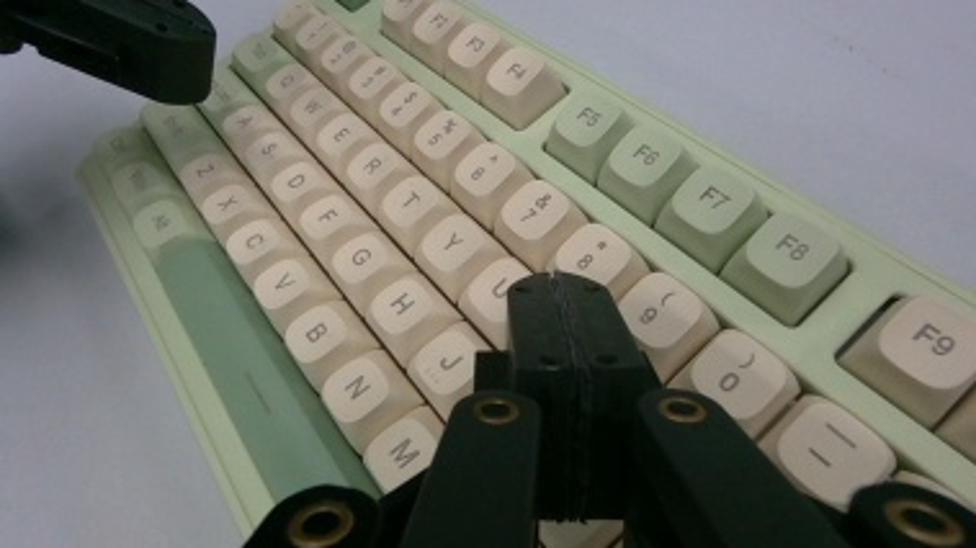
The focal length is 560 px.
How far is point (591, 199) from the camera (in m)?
0.134
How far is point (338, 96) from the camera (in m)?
0.175
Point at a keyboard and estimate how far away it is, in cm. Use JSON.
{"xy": [678, 178], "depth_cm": 12.3}
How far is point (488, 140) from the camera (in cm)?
15.2
